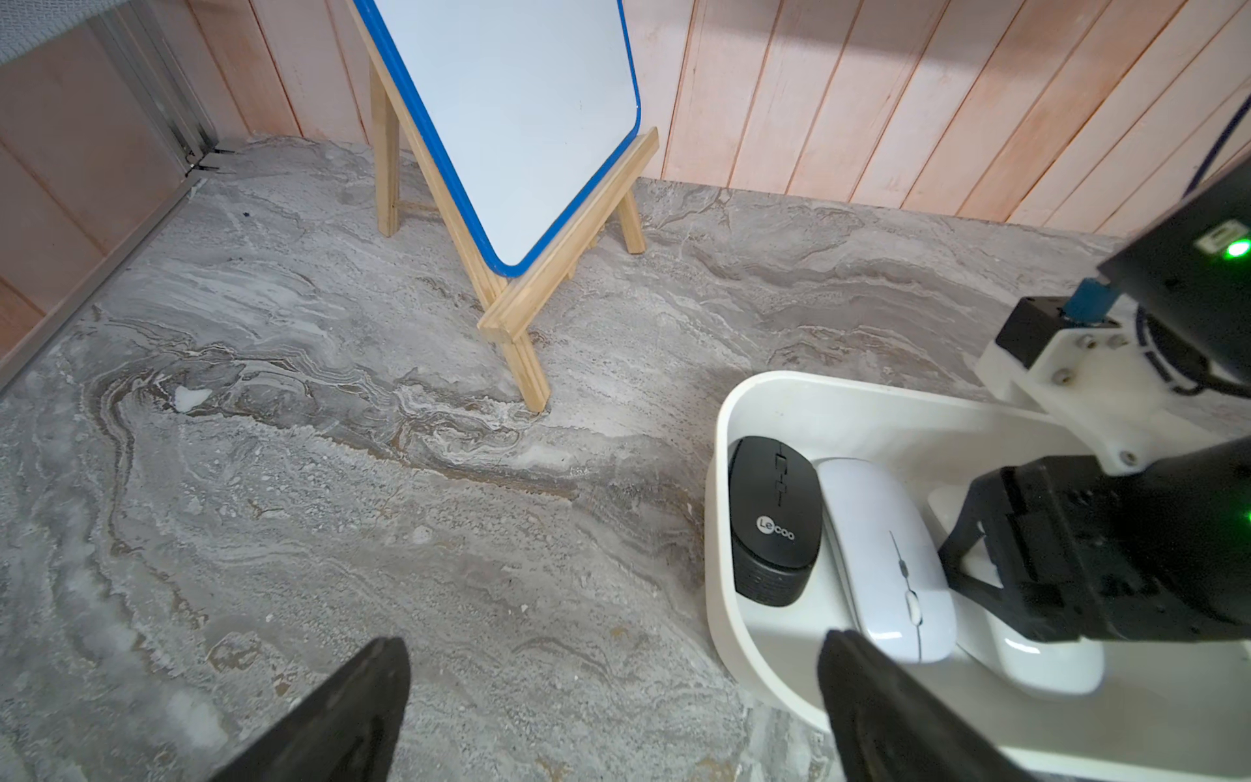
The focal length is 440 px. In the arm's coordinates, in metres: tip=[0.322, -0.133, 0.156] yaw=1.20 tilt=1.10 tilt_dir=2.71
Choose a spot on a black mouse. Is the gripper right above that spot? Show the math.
Black mouse: at (775, 487)
Spot straight below the gripper: (582, 698)
Gap right in the image ≈ 0.105 m
Gap up in the image ≈ 0.094 m
Image right, in the arm's axes = (cos(yaw), sin(yaw)) = (cos(1.20), sin(1.20)) = (0.362, 0.932)
Image up, in the arm's axes = (-sin(yaw), cos(yaw)) = (-0.932, 0.362)
Move = gap right × image right + gap up × image up = 0.105 × (0.362, 0.932) + 0.094 × (-0.932, 0.362) = (-0.050, 0.132) m
New position = tip + move = (0.322, -0.133) + (-0.050, 0.132) = (0.272, -0.001) m
Distance to move = √((-0.050)² + 0.132²) = 0.141 m
Lined up (within 0.02 m)? 0.141 ≥ 0.02, so no
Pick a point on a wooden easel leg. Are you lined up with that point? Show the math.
Wooden easel leg: at (388, 210)
Spot straight below the gripper: (582, 698)
Gap right in the image ≈ -0.168 m
Gap up in the image ≈ 0.308 m
Image right, in the arm's axes = (cos(yaw), sin(yaw)) = (cos(1.20), sin(1.20)) = (0.362, 0.932)
Image up, in the arm's axes = (-sin(yaw), cos(yaw)) = (-0.932, 0.362)
Move = gap right × image right + gap up × image up = -0.168 × (0.362, 0.932) + 0.308 × (-0.932, 0.362) = (-0.348, -0.045) m
New position = tip + move = (0.322, -0.133) + (-0.348, -0.045) = (-0.026, -0.178) m
Distance to move = √((-0.348)² + (-0.045)²) = 0.351 m
Lined up (within 0.02 m)? 0.351 ≥ 0.02, so no
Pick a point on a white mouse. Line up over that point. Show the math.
White mouse: at (888, 555)
Spot straight below the gripper: (582, 698)
Gap right in the image ≈ 0.165 m
Gap up in the image ≈ 0.060 m
Image right, in the arm's axes = (cos(yaw), sin(yaw)) = (cos(1.20), sin(1.20)) = (0.362, 0.932)
Image up, in the arm's axes = (-sin(yaw), cos(yaw)) = (-0.932, 0.362)
Move = gap right × image right + gap up × image up = 0.165 × (0.362, 0.932) + 0.060 × (-0.932, 0.362) = (0.004, 0.176) m
New position = tip + move = (0.322, -0.133) + (0.004, 0.176) = (0.326, 0.043) m
Distance to move = √(0.004² + 0.176²) = 0.176 m
Lined up to begin with (within 0.02 m)? 0.176 ≥ 0.02, so no
